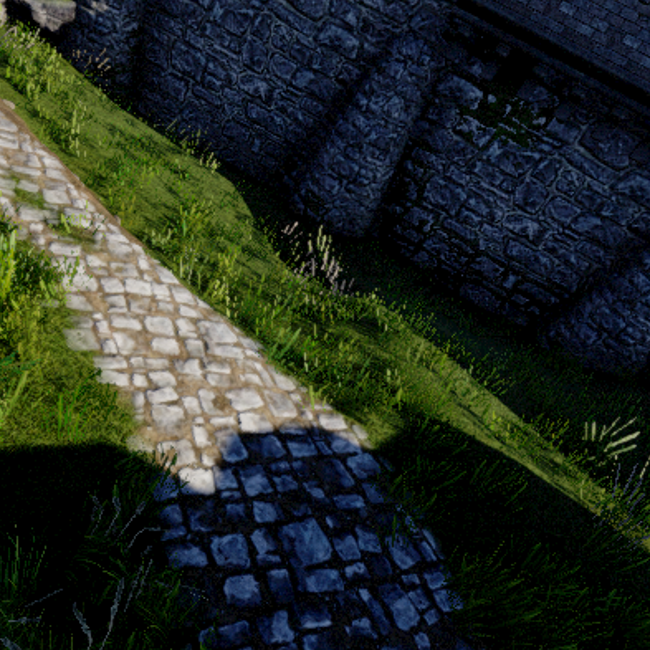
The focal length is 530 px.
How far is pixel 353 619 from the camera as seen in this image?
460 cm

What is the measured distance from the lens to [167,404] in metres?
5.25

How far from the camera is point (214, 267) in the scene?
914 cm

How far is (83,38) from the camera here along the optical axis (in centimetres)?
1411

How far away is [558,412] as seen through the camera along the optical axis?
32.4 ft

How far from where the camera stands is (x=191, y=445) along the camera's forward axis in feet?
16.4

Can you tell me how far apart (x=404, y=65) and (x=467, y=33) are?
1.50 meters

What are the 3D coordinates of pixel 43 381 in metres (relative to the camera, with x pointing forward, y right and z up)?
(4.71, -2.68, -0.54)

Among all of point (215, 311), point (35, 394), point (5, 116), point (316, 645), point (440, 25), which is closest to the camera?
point (316, 645)

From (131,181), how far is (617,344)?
1215 cm

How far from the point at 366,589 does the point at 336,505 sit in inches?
32.1

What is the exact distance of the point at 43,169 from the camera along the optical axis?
725cm

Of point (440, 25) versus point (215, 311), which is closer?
point (215, 311)

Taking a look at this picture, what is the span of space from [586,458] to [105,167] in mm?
9889

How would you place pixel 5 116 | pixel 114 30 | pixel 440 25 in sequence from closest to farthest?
pixel 5 116 < pixel 440 25 < pixel 114 30

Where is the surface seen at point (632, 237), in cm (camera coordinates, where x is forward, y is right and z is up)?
(1456, 763, 222)

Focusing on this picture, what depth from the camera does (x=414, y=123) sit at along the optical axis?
14281 mm

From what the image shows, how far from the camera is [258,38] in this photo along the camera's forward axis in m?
14.4

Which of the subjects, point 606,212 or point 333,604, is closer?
point 333,604

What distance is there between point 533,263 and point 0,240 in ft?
45.0

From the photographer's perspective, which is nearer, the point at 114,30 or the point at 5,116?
the point at 5,116

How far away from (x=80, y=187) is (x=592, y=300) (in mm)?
12739

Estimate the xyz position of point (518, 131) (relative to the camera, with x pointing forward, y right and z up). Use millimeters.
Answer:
(14022, 4738, 4858)
